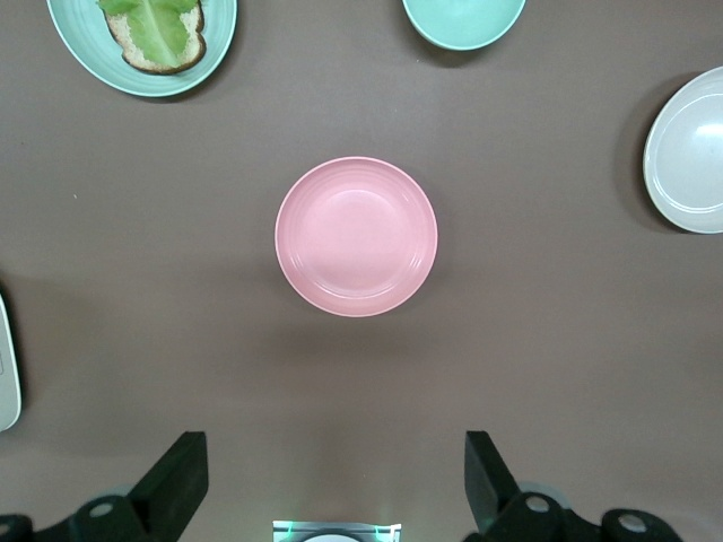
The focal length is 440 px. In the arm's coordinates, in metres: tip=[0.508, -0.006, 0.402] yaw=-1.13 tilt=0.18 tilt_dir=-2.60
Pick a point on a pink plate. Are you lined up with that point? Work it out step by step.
Pink plate: pixel (355, 223)
Going straight down, the gripper lands at: (350, 239)
Offset right in the picture ≈ 0.007 m
Offset up in the picture ≈ 0.021 m
Picture right, in the arm's axes = (cos(yaw), sin(yaw)) = (cos(-1.13), sin(-1.13)) = (0.427, -0.904)
Picture up, in the arm's axes = (-sin(yaw), cos(yaw)) = (0.904, 0.427)
Move = offset right × picture right + offset up × picture up = 0.007 × (0.427, -0.904) + 0.021 × (0.904, 0.427) = (0.022, 0.003) m
Target = tip + move = (0.508, -0.006) + (0.022, 0.003) = (0.530, -0.003) m
Length of the move = √(0.022² + 0.003²) = 0.022 m
Lined up (within 0.02 m)? 0.022 ≥ 0.02, so no
